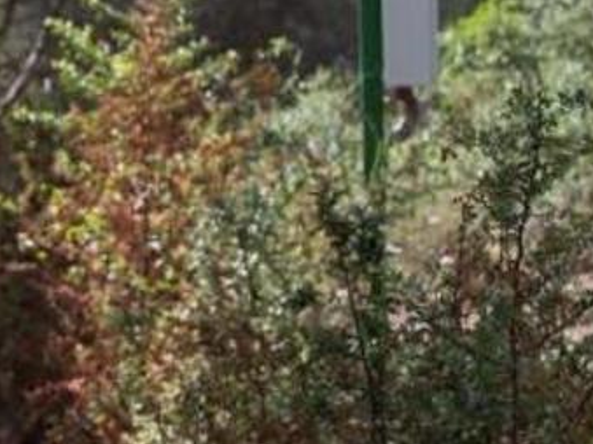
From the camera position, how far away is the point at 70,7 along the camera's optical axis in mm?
26841

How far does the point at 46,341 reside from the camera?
9254 millimetres

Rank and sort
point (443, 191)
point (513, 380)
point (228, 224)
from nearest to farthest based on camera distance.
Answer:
point (513, 380), point (228, 224), point (443, 191)

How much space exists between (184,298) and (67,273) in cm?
206

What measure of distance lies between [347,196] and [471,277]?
0.74m

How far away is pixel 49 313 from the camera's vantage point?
971 centimetres

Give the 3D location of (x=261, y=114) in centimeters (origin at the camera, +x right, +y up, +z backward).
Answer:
(-14, 44, -874)

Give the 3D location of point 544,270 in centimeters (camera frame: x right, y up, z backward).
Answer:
(57, -11, -497)

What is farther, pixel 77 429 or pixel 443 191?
pixel 443 191

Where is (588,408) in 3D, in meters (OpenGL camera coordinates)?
(0.65, -0.41, -4.79)

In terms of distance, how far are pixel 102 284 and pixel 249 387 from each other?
220 cm

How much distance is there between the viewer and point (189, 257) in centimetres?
613

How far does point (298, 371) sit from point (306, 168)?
48.1 inches

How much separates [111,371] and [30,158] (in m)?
3.12

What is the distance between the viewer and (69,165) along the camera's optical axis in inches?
341

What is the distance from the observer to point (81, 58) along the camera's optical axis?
9.44m

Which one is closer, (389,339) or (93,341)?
(389,339)

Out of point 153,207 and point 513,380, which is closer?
point 513,380

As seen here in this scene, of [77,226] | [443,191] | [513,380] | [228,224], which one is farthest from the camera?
[443,191]

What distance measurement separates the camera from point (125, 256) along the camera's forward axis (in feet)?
24.3

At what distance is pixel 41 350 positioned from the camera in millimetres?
9658

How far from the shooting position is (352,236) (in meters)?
5.28

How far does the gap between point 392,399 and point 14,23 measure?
2488cm
